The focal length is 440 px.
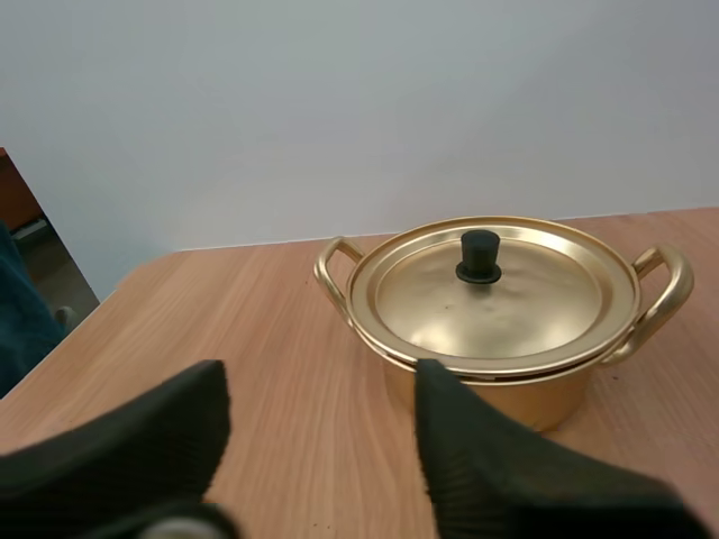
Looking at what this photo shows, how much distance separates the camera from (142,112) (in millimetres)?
449

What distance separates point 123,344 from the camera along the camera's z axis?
1.280 ft

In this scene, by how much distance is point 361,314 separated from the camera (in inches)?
10.11

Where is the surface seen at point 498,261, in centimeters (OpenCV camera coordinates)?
(8.3, -0.5, 27.7)

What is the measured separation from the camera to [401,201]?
0.478 metres

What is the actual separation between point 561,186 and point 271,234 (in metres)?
0.323

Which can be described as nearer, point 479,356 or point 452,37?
point 479,356

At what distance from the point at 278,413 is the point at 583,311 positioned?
20.1 cm

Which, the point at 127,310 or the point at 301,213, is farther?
the point at 301,213

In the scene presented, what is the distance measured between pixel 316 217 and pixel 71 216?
302 millimetres

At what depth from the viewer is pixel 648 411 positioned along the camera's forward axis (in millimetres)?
254

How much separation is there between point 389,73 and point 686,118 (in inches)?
11.16

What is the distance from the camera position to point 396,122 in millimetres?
433

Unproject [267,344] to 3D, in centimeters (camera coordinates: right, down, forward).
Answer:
(-8.2, 6.2, 36.0)

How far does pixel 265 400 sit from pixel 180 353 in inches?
4.19

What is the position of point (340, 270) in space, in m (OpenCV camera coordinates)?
(-0.027, 0.001, 0.446)

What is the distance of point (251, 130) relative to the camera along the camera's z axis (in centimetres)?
45.0

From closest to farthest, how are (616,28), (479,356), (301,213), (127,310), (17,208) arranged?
(479,356)
(616,28)
(127,310)
(301,213)
(17,208)

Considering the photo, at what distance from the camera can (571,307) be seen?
0.233 metres

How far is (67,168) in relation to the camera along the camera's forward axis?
491 mm

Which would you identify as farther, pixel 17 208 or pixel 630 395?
pixel 17 208

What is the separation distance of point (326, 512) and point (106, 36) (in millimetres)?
455

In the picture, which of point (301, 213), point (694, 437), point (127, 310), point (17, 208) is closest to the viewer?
point (694, 437)
